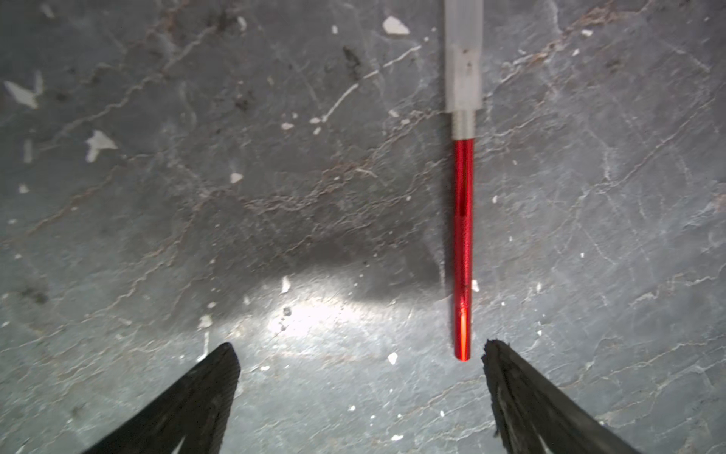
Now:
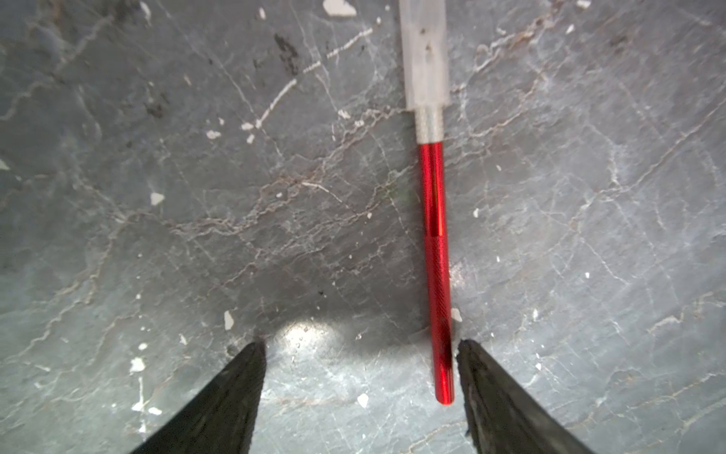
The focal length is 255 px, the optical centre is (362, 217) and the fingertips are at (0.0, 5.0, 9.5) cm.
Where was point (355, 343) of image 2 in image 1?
[390, 307]
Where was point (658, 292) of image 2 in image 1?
[639, 272]
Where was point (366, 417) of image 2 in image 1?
[394, 373]
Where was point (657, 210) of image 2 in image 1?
[640, 202]
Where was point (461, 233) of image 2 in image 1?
[482, 216]
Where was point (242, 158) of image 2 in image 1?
[309, 146]
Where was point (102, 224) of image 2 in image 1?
[189, 197]
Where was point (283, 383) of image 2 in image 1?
[327, 341]
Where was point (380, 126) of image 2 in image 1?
[421, 124]
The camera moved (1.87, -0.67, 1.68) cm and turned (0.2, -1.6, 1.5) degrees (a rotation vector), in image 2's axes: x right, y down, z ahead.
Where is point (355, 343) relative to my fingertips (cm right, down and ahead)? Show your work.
Match in image 1: (390, 307)
Lens distortion: small
Corrected for the turn = (390, 307) rotated by (-0.2, 1.6, -1.5) degrees = (400, 307)
Shift in x = 400 - 355 = 45 px
Pixels from centre = 400 - 362 = 38 px
Depth = (focal length * move right - pixels from centre * move ahead) / shift = (255 * 1.87 - 38 * 1.68) / 45 = (476.85 - 63.84) / 45 = 413.01 / 45 = 9.2 cm
Right of the camera ≈ -0.2 cm
Down from the camera ≈ 4.3 cm
From the fingertips = (right, down, depth) - fingertips = (-0.2, 4.3, 9.2) - (0.0, 5.0, 9.5) = (-0.2, -0.7, -0.3) cm
Would the fingertips close on that exact spot? yes
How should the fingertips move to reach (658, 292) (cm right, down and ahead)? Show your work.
Match in image 1: (639, 272)
Lens distortion: small
Corrected for the turn = (639, 272) rotated by (-0.2, 1.6, -1.5) degrees = (657, 267)
Shift in y = 267 - 292 = -25 px
Pixels from centre = 267 - 217 = 50 px
Depth = (focal length * move down - pixels from centre * move ahead) / shift = (255 * (-0.67) - 50 * 1.68) / (-25) = (-170.85 - 84) / (-25) = -254.85 / (-25) = 10.2 cm
Right of the camera = (x - centre x) * depth / focal length = (658 - 362) * 10.2 / 255 = 11.8 cm
Down from the camera = (y - centre y) * depth / focal length = (292 - 217) * 10.2 / 255 = 3.0 cm
From the fingertips = (right, down, depth) - fingertips = (11.8, 3.0, 10.2) - (0.0, 5.0, 9.5) = (11.8, -2.0, 0.7) cm
Would the fingertips close on that exact spot? no
